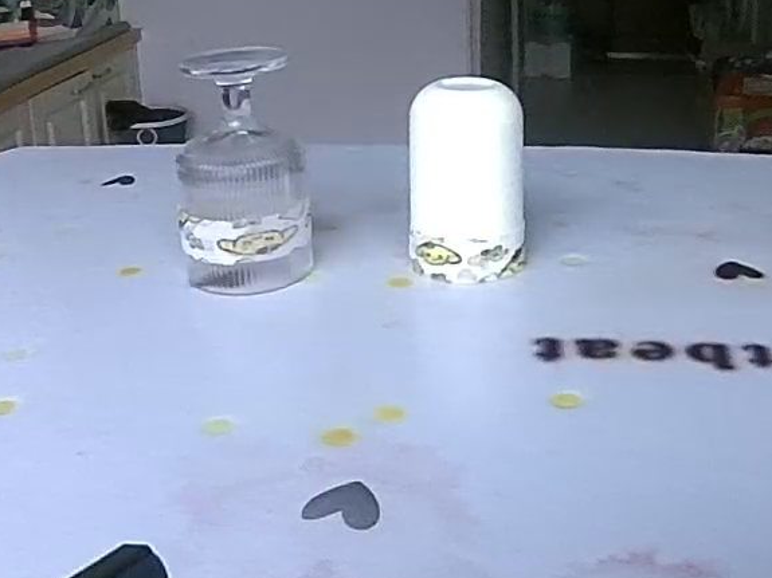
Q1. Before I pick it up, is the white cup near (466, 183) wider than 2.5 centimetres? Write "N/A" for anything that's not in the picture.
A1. yes

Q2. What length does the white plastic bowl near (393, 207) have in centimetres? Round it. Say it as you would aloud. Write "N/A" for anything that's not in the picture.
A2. N/A

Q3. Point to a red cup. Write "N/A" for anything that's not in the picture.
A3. N/A

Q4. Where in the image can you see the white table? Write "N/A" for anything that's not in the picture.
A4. (635, 459)

